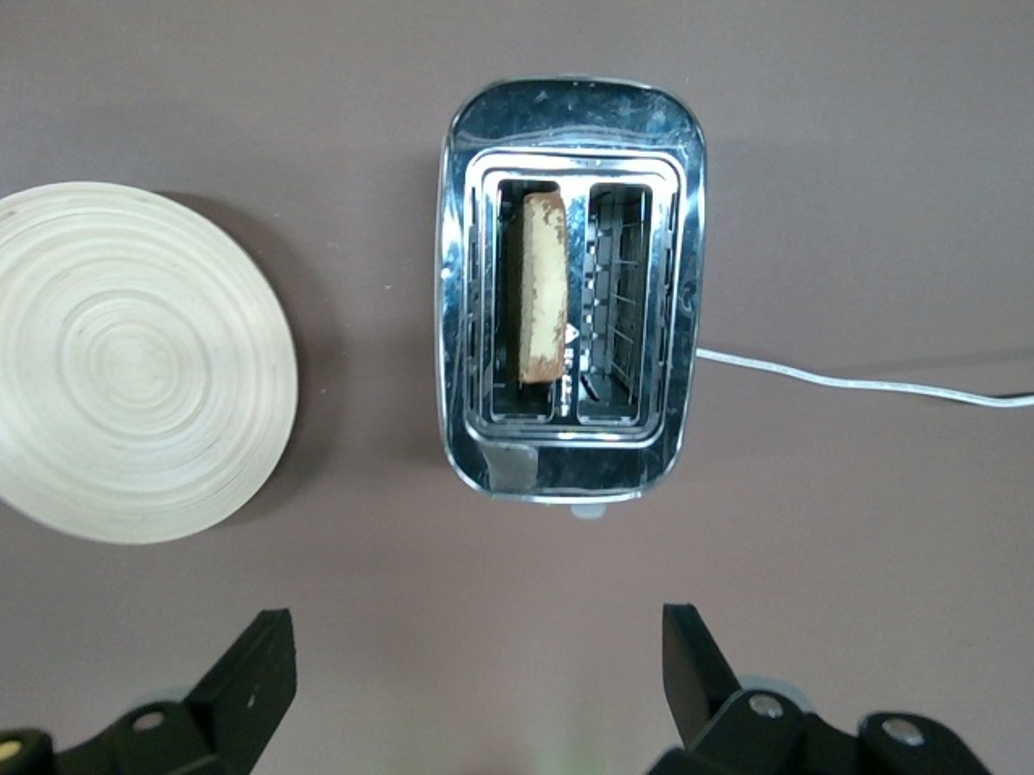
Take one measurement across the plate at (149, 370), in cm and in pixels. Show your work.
Physical size ≈ 29.3 cm
Edge pixels: (148, 192), (148, 541)
Size in the image = 541 - 192 = 349 px
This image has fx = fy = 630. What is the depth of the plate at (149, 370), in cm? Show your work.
Distance from the camera = focal length · physical size / size in the image = 630 · 29.3 / 349 = 52.9 cm
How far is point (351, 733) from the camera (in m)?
0.623
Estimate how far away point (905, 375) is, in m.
0.555
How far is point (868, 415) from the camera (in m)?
0.562
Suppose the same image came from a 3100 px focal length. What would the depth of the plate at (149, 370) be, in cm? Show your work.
Distance from the camera = focal length · physical size / size in the image = 3100 · 29.3 / 349 = 260.3 cm
